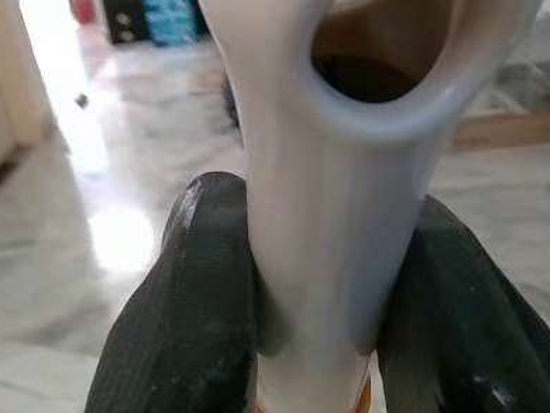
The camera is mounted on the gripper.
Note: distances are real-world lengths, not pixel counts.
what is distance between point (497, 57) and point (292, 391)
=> 6.0 centimeters or so.
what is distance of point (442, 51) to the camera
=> It's 6.1 centimeters away.
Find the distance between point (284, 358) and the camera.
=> The camera is 8.7 centimeters from point (284, 358).
